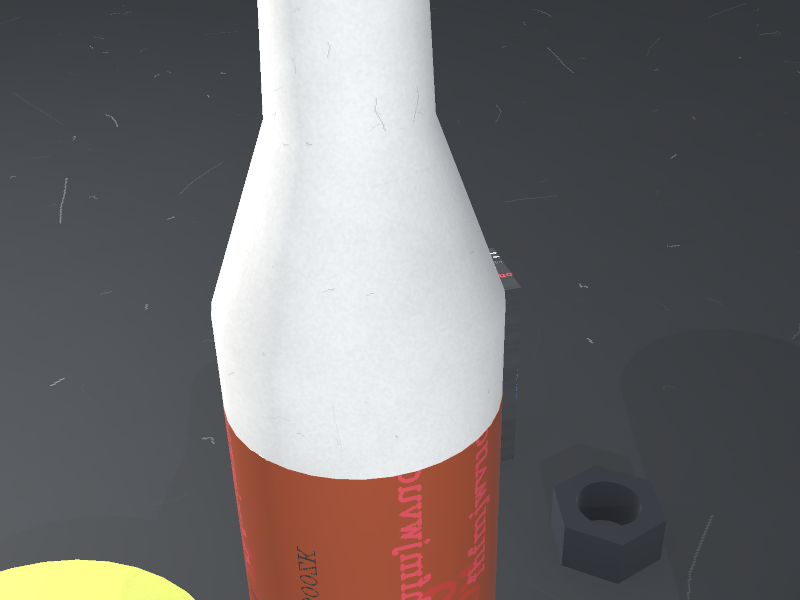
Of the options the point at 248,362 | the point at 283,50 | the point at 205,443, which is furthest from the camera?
the point at 205,443

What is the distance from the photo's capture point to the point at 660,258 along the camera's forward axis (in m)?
0.50

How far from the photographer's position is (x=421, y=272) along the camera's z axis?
0.621ft

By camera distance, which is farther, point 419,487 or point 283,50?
point 419,487

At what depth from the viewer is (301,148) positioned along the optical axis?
0.601 feet

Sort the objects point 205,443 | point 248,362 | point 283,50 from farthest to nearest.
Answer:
point 205,443
point 248,362
point 283,50

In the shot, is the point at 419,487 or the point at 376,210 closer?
the point at 376,210

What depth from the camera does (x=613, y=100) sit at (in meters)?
0.67

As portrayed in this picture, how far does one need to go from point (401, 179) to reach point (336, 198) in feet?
0.04

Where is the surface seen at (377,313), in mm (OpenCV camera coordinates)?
(-4, 2, 188)

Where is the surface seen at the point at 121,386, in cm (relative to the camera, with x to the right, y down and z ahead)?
(-11.2, 3.5, 42.4)

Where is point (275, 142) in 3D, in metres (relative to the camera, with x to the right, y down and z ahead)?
(-0.022, -0.028, 0.187)

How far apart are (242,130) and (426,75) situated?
1.565ft

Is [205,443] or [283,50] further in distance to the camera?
[205,443]

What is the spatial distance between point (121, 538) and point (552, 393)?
0.17 m

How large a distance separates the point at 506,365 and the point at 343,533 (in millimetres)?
156

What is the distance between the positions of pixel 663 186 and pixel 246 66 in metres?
0.32

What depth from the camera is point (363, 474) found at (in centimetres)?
20.2

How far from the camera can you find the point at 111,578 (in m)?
0.30

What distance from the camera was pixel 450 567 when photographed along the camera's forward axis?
22.3cm

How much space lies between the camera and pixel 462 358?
0.20 m

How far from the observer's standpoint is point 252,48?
77.8cm

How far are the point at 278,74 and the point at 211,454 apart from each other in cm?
23.3
